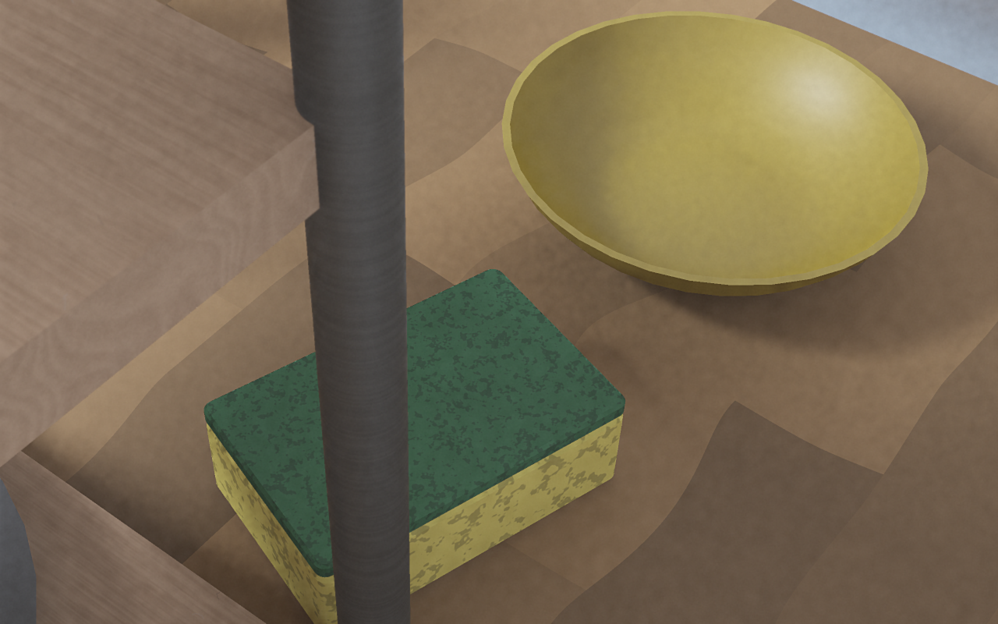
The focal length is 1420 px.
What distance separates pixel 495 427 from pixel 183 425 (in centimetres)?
11.1

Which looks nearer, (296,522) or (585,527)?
(296,522)

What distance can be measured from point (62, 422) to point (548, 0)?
29.8cm

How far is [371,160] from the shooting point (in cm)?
23.1

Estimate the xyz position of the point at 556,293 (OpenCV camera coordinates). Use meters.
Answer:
(0.021, -0.007, 0.511)

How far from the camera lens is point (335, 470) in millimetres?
294

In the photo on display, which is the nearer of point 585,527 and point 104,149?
point 104,149

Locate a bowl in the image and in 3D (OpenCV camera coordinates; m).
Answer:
[714,152], at (0.085, -0.063, 0.563)

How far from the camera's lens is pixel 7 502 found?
400 millimetres

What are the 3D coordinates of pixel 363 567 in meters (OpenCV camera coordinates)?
(-0.030, 0.057, 0.316)

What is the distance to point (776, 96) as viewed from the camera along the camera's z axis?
1.869 ft

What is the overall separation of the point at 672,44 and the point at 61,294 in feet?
1.348

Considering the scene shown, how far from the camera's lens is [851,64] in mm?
553

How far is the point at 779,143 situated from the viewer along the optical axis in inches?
22.21

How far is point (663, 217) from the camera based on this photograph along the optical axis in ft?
1.757

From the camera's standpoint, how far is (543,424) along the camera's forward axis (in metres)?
0.420

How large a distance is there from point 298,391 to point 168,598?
70mm

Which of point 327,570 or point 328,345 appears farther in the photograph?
point 327,570
